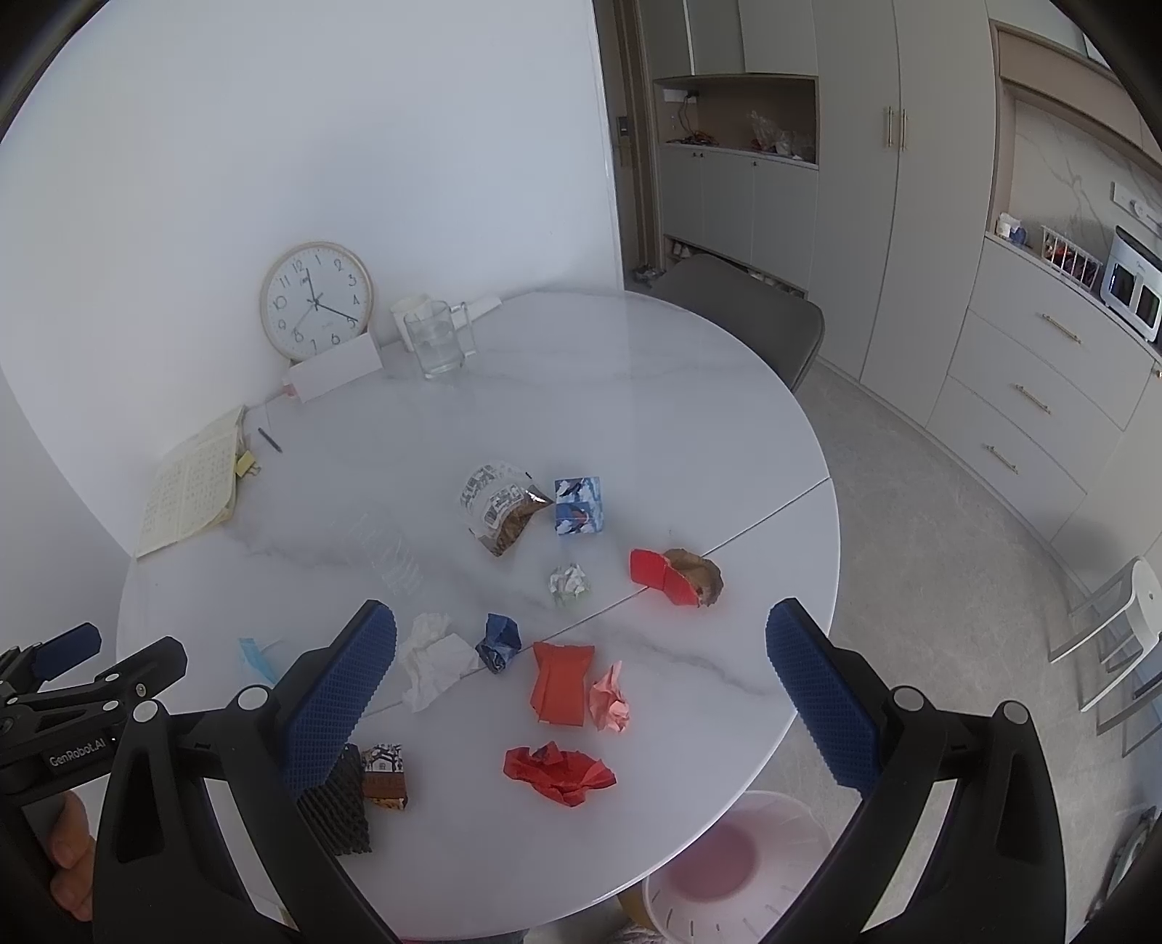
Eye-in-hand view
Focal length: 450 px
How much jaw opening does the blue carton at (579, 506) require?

4.9 cm

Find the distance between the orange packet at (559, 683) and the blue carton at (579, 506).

18.7 cm

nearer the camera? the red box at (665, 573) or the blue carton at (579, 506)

The red box

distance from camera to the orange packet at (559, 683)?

35.4 cm

